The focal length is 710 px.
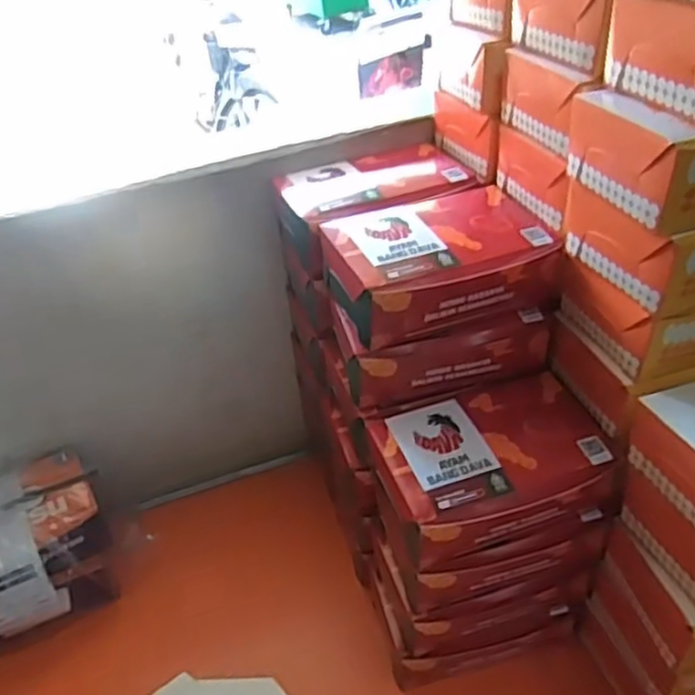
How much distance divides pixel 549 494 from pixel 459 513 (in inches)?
2.83

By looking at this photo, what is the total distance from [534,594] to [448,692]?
0.178 m

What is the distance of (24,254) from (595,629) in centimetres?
65.3

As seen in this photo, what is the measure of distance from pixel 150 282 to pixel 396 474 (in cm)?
34.8

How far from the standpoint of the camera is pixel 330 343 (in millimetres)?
677

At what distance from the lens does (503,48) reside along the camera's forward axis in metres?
0.596

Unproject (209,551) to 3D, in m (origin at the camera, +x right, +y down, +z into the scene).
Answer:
(-0.158, 0.233, 0.812)

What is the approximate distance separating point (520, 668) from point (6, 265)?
2.079 ft

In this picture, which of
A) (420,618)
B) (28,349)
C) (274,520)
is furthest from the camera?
(274,520)

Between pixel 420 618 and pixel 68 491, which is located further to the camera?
pixel 68 491

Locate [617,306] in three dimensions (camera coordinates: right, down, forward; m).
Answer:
(0.201, -0.030, 0.530)

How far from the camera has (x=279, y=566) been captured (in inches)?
31.46

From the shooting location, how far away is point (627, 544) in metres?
0.576

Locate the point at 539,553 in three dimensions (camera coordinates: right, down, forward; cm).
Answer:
(15.6, 16.7, 57.8)

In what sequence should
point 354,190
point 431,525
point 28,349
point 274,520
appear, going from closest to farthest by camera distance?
point 431,525
point 354,190
point 28,349
point 274,520

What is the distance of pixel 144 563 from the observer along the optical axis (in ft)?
2.640

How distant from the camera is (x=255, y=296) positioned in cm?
76.7

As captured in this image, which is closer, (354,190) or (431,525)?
(431,525)

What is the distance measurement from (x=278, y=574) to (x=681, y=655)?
42.6cm

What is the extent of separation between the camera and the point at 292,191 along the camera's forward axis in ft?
2.206

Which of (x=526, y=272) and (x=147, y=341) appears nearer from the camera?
(x=526, y=272)

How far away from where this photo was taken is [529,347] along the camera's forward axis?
613 millimetres

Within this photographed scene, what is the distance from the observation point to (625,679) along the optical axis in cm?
64.7
